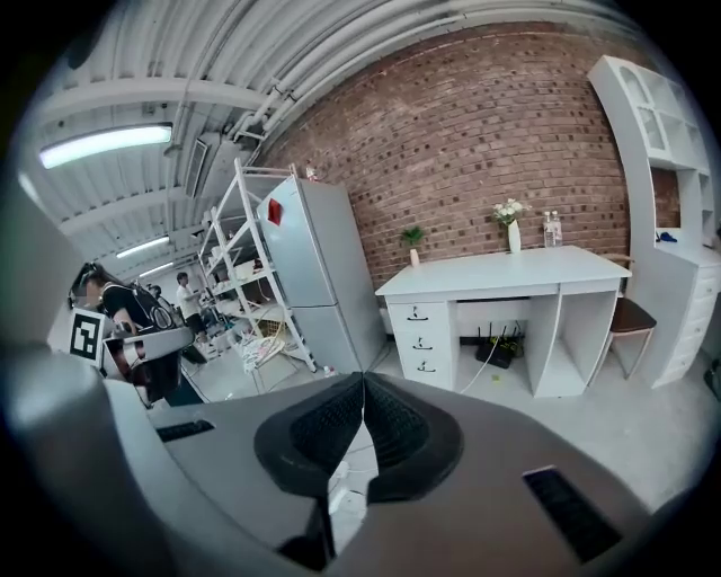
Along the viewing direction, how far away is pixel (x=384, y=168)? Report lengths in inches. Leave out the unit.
45.3
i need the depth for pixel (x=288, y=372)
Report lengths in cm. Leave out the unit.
155.9
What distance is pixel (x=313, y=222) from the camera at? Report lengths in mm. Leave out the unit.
979
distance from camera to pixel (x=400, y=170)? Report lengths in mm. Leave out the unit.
1104
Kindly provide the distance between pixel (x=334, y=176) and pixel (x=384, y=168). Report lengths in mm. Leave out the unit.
500
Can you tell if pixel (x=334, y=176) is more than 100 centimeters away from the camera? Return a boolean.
true
